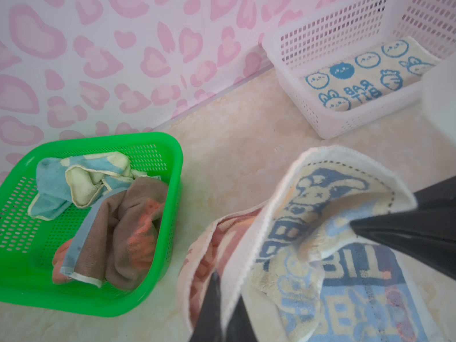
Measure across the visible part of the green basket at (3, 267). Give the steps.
Physical span ≈ 27.7 cm
Opposite edges: (55, 309), (80, 139)
Span in the image = √((80 - 55)² + (309 - 139)²) = 172 px
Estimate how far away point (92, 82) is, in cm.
39.7
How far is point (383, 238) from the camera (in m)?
0.139
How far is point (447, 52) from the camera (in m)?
0.374
